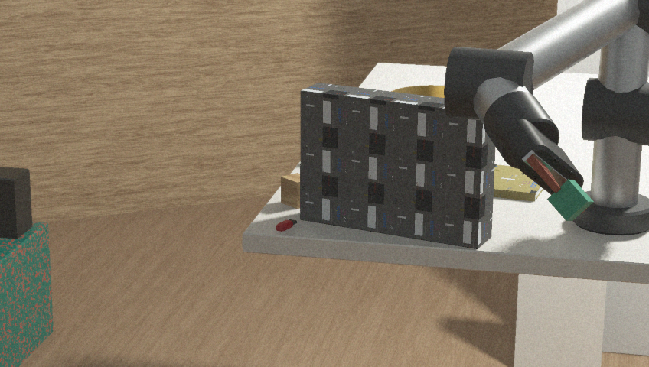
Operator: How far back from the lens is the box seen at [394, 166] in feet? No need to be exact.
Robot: about 7 ft
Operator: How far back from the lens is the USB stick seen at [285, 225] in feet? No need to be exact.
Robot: about 7 ft
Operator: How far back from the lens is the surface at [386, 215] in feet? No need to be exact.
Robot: about 7 ft
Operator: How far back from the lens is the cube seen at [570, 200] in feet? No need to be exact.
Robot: about 6 ft
